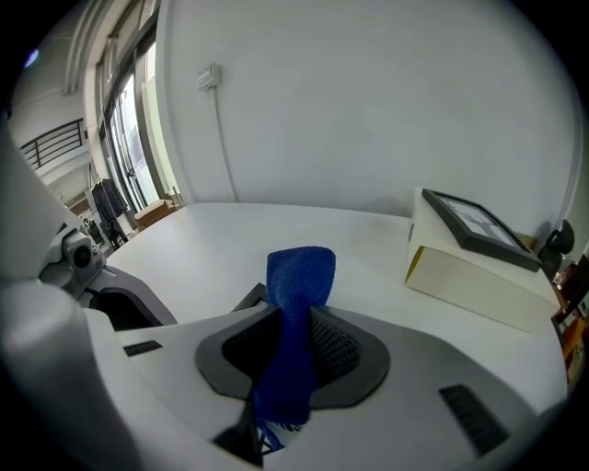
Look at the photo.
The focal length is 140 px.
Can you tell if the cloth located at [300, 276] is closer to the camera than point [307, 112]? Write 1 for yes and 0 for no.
1
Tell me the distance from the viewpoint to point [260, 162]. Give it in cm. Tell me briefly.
Point [260, 162] lies at roughly 43.2 centimeters from the camera.
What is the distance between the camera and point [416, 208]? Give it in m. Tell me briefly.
From where the picture was taken, point [416, 208] is about 0.192 meters away.
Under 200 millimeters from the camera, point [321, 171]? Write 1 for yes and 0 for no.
0
